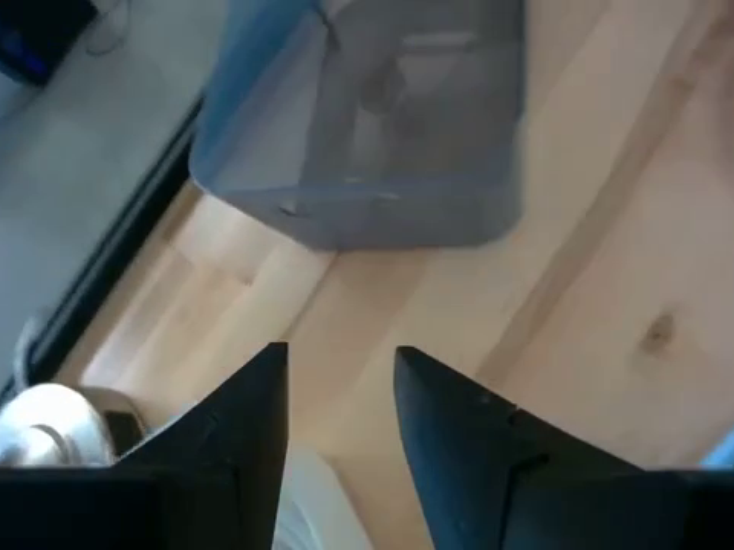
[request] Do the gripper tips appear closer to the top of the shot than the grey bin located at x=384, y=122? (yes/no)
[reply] No.
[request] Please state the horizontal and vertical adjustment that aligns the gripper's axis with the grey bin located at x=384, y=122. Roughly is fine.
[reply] Right 4 cm / up 4 cm.
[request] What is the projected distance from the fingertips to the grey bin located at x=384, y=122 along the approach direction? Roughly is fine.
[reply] 20 cm.
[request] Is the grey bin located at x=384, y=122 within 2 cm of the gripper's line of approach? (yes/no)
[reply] No.
